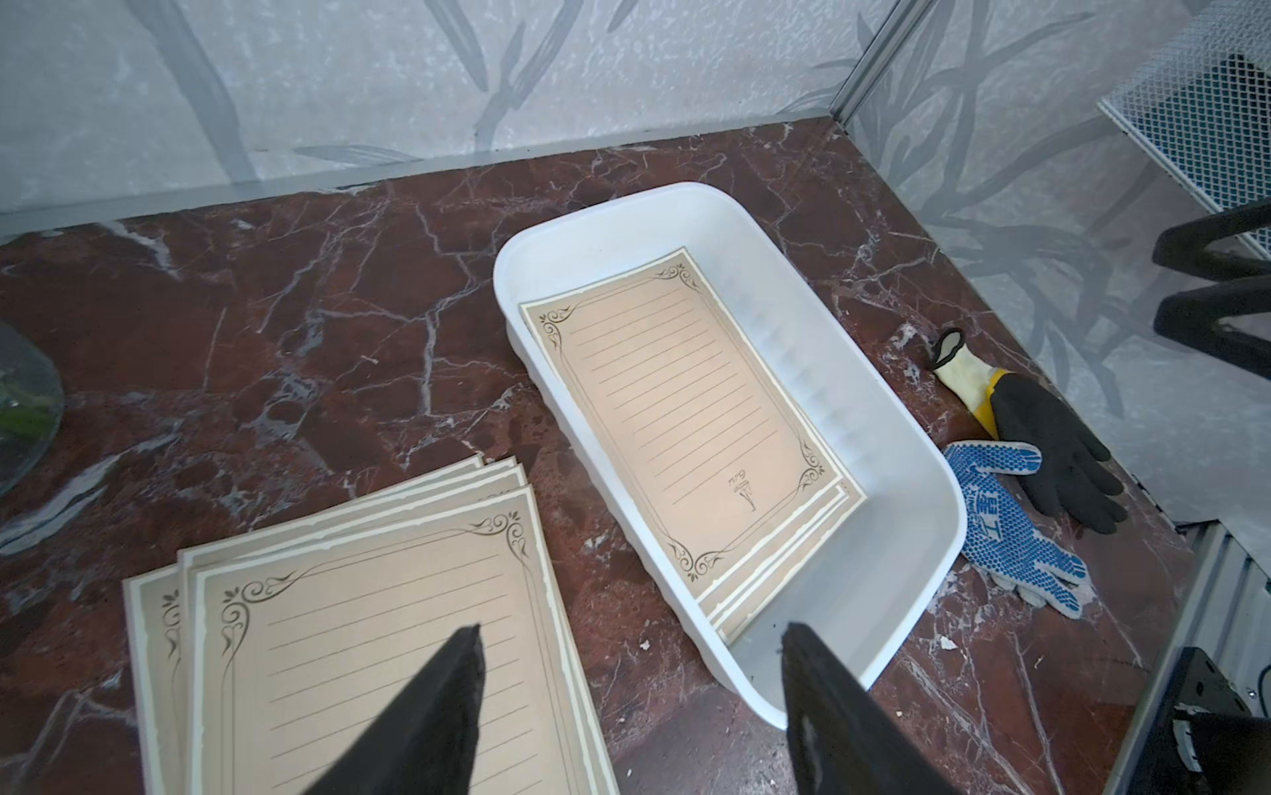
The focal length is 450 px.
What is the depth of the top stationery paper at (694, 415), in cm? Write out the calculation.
Real size ≈ 25.1 cm
Edge pixels: (609, 279), (771, 537)
Apparent size = √((771 - 609)² + (537 - 279)²) = 305 px
Distance from the camera = focal length × real size / apparent size = 450 × 25.1 / 305 = 37.0 cm
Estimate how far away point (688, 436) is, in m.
0.369
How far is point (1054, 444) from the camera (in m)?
0.473
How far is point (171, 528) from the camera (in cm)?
25.0
